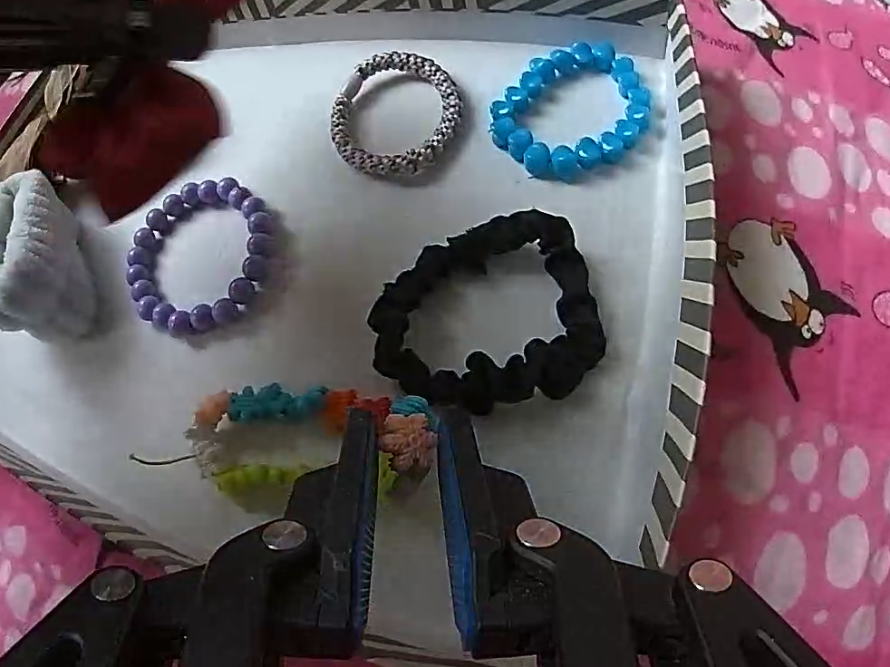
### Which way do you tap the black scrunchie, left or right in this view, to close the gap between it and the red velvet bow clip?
left

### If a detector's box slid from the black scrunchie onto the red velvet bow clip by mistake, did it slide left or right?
left

